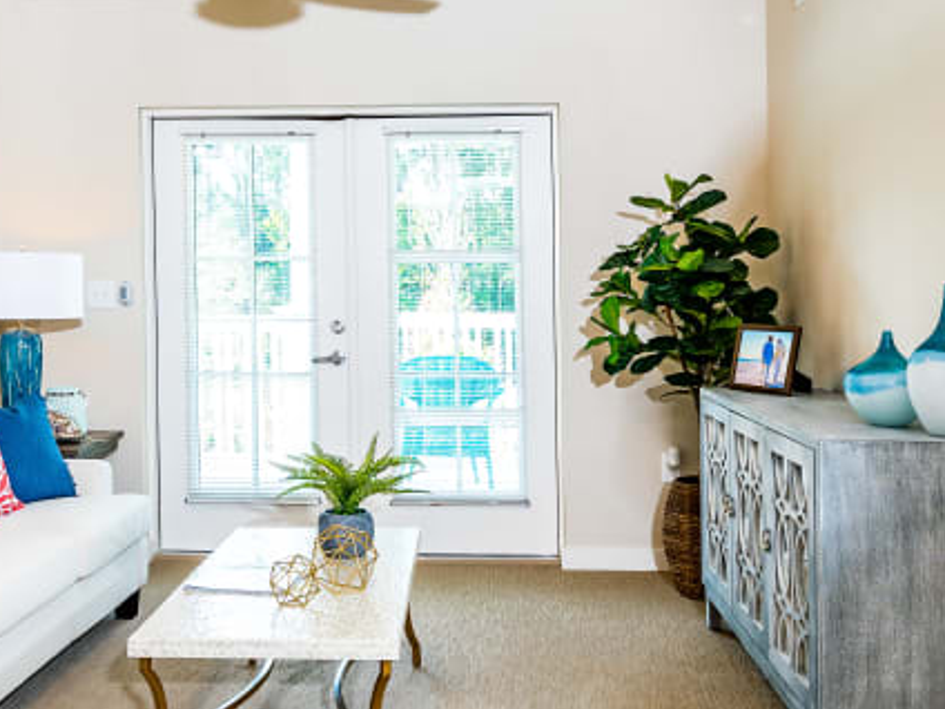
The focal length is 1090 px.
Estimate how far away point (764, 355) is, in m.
3.843
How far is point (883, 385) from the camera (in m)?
2.709
